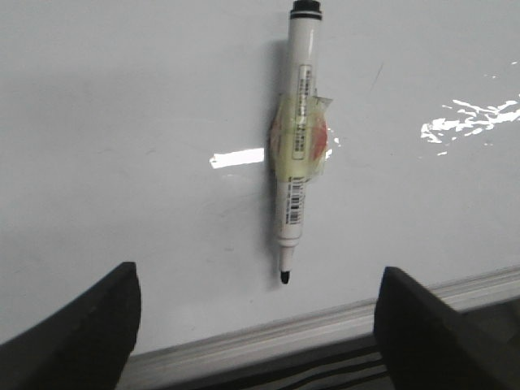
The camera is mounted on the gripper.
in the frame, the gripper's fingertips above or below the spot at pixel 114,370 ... above
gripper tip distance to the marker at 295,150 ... 0.091 metres
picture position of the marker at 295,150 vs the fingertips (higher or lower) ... higher
